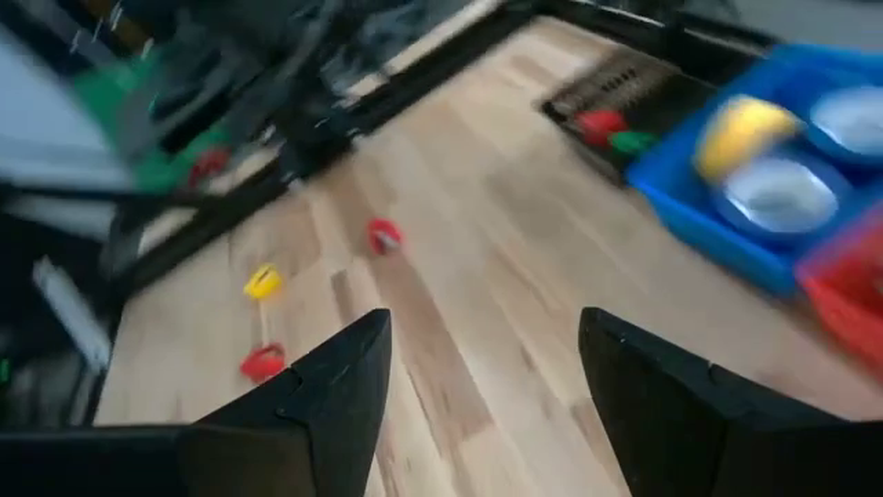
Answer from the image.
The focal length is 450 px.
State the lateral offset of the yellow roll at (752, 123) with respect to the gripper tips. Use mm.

Right 178 mm

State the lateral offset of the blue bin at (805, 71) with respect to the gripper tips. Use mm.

Right 232 mm

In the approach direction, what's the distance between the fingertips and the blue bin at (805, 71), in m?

0.230 m

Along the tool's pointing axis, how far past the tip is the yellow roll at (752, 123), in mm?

191 mm

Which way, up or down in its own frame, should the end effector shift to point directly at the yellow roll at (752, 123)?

Up

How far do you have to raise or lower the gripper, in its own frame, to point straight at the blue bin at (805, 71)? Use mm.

Up 65 mm

